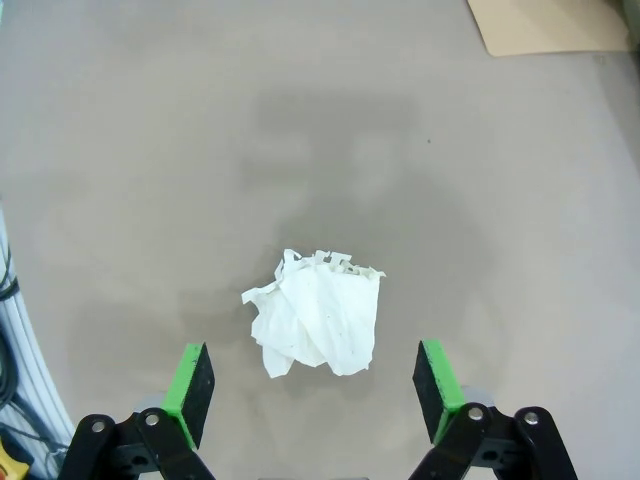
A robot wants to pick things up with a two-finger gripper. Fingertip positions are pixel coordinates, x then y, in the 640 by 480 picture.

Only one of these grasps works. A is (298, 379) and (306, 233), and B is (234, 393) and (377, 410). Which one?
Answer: A

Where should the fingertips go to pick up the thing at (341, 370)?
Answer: [[235, 305], [394, 320]]

